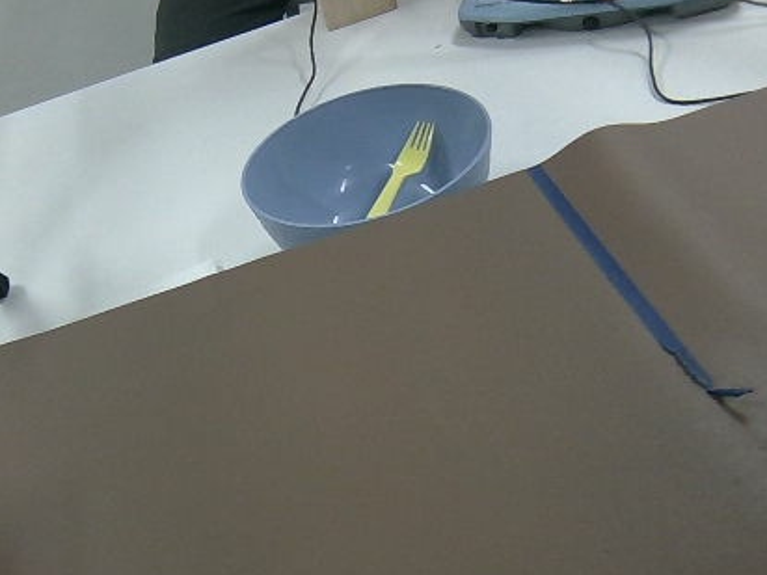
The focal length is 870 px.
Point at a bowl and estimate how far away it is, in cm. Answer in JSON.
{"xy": [311, 181], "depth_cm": 72.0}
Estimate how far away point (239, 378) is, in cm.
50.2
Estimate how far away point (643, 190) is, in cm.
52.3
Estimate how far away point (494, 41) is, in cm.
94.6
